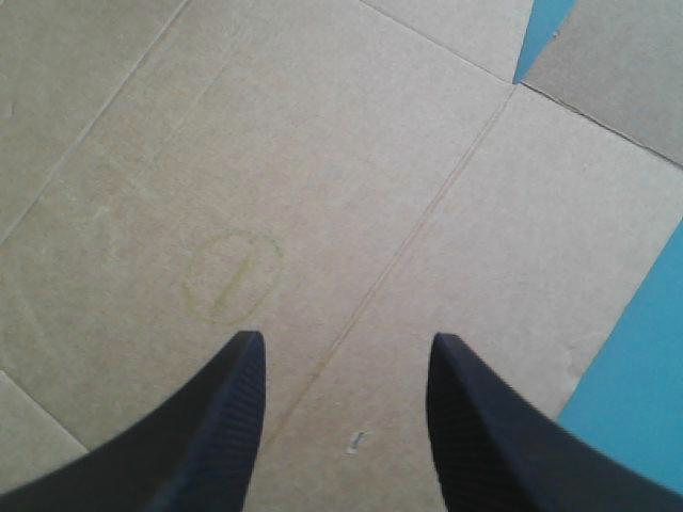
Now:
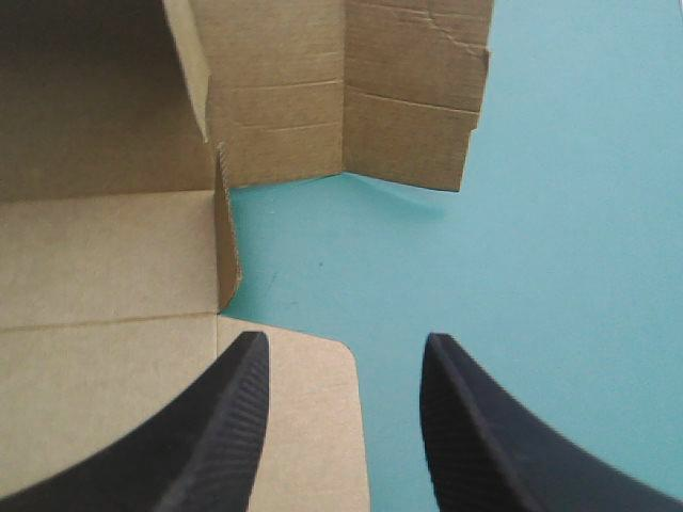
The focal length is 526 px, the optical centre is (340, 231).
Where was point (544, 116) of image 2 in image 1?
out of view
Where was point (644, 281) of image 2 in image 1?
out of view
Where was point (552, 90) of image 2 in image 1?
out of view
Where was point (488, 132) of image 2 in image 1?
out of view
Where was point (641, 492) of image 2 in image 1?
on the gripper
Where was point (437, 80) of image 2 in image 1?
out of view
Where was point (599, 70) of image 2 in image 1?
out of view
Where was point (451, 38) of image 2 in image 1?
out of view
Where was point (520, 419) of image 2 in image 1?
on the gripper
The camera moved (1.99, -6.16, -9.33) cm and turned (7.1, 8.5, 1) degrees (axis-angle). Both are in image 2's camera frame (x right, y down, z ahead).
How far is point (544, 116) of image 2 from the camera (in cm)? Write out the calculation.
In image 1: out of view, so can't triangulate
Depth by eye ≈ 48.6 cm
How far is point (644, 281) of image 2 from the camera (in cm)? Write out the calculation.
In image 1: out of view, so can't triangulate
Depth by eye ≈ 42.6 cm
